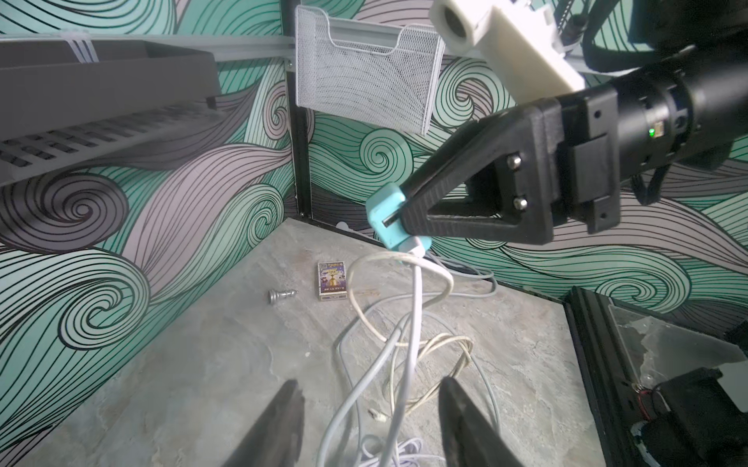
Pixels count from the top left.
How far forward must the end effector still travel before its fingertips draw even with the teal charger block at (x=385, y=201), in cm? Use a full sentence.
Along where the gripper points, the separation between its tips and the teal charger block at (x=385, y=201) is 7.9 cm.
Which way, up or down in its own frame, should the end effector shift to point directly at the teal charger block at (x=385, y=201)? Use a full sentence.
For pointing at the teal charger block at (x=385, y=201), the required vertical shift in the gripper frame is up.
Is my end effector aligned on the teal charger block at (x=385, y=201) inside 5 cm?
Yes.
